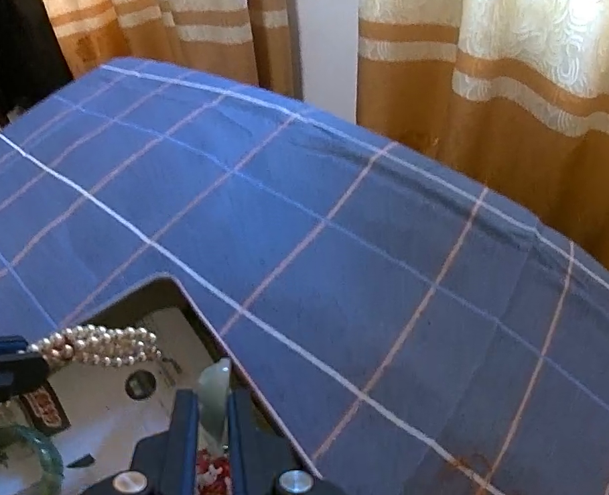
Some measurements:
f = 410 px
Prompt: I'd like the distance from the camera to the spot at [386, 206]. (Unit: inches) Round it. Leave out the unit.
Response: 12

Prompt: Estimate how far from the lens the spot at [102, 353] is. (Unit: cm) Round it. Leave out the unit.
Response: 17

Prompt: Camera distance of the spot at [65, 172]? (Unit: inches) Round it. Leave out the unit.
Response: 13

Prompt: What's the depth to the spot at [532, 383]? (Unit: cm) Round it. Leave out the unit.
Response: 22

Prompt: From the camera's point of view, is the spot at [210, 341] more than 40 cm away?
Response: No

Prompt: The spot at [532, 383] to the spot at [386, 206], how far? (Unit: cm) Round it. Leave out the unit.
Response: 16

